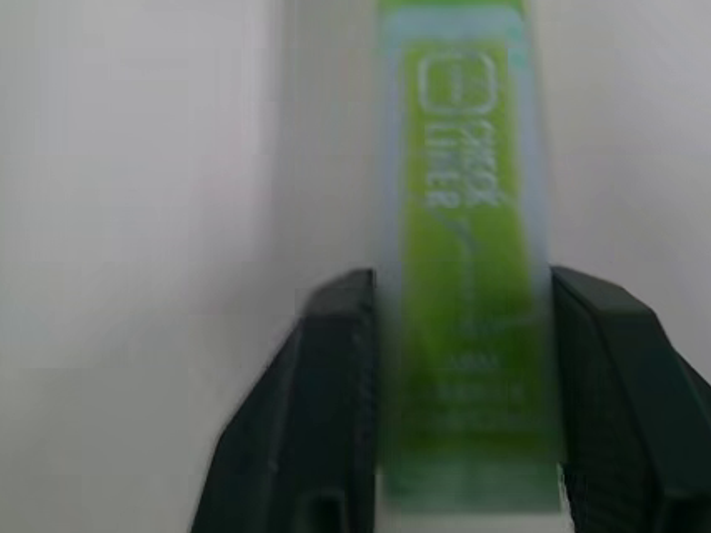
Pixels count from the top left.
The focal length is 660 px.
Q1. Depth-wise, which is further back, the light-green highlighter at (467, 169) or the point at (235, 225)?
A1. Of the light-green highlighter at (467, 169) and the point at (235, 225), the more remote from the camera is the point at (235, 225).

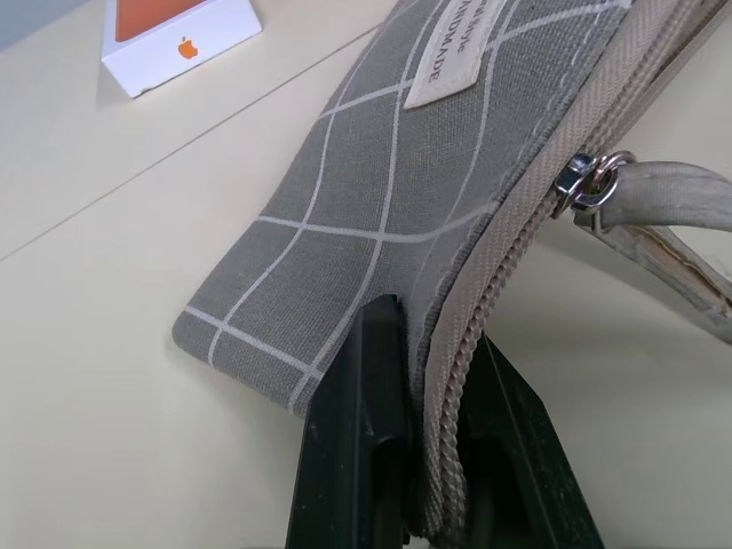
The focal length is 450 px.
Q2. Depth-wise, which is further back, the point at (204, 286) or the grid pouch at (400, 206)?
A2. Of the point at (204, 286) and the grid pouch at (400, 206), the more remote from the camera is the point at (204, 286).

